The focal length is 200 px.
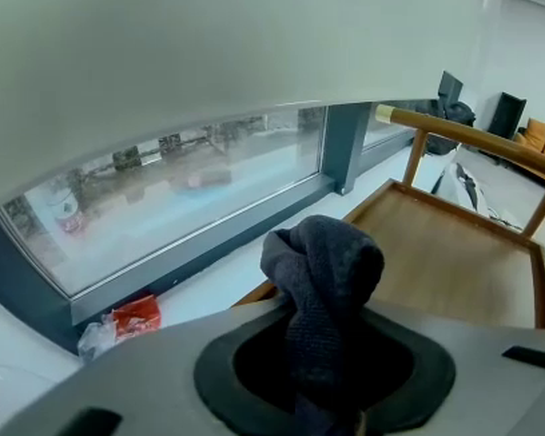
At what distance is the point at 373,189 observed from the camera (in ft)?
2.51

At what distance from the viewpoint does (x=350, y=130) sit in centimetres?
57.4

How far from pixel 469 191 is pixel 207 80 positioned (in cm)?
113.9

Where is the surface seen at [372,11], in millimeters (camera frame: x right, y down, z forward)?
(201, -468, 280)

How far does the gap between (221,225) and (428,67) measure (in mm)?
1062

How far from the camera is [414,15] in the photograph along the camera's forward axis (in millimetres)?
351

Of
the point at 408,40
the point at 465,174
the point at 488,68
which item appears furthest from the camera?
the point at 488,68

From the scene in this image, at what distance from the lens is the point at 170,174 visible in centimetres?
53.3

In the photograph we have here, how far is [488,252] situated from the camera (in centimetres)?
18.4

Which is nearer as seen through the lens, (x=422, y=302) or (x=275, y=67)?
(x=422, y=302)

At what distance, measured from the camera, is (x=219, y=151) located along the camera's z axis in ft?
1.89

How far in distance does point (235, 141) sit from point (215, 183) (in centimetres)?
14.3

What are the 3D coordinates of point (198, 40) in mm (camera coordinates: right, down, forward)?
(-101, -208, 191)

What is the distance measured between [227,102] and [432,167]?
1205mm

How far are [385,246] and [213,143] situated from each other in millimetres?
511

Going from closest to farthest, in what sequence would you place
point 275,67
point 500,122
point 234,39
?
point 234,39 < point 275,67 < point 500,122

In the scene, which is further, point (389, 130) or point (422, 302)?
point (389, 130)

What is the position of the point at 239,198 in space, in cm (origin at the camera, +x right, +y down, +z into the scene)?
(-10.6, -6.1, 65.3)

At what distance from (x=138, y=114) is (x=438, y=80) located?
135.3 centimetres

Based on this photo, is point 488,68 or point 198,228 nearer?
point 198,228

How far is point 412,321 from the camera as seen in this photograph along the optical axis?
6.6cm

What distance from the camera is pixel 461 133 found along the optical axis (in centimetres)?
19.7

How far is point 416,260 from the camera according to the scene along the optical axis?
0.672 feet
